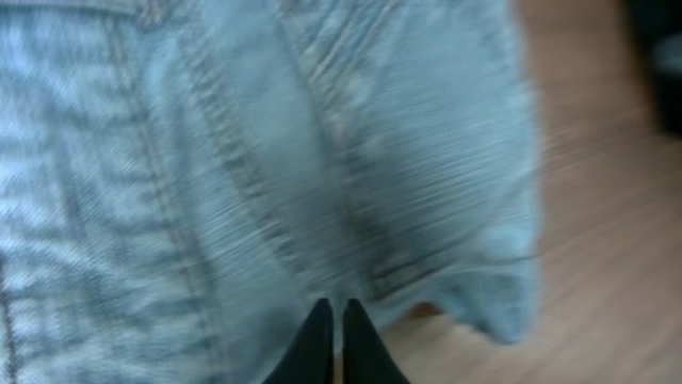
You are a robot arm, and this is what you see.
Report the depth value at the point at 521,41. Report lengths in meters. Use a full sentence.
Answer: Looking through the camera, the point at 521,41 is about 0.295 meters away.
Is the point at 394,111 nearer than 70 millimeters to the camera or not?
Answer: no
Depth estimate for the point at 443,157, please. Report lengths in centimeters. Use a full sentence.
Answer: In this image, the depth of the point at 443,157 is roughly 15.8 centimeters.
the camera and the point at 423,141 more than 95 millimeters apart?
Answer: yes
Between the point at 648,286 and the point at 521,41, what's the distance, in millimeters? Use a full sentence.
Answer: The straight-line distance between the point at 648,286 and the point at 521,41 is 295 millimeters.
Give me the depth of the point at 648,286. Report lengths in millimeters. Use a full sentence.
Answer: Along the camera's viewing axis, the point at 648,286 is 364 millimeters out.
